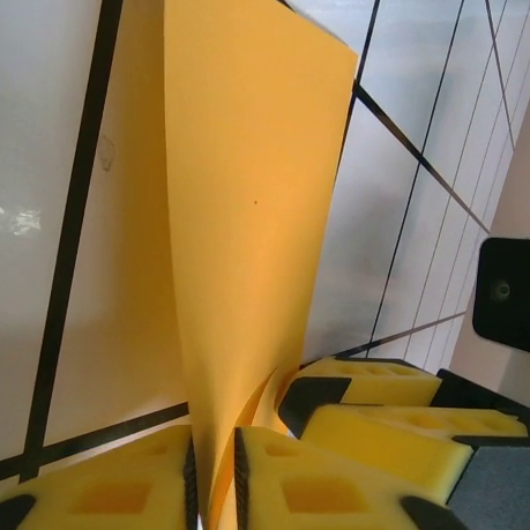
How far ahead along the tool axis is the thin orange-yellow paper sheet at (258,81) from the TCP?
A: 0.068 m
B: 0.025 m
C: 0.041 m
C
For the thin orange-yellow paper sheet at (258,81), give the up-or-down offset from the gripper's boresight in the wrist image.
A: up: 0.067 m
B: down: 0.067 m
A
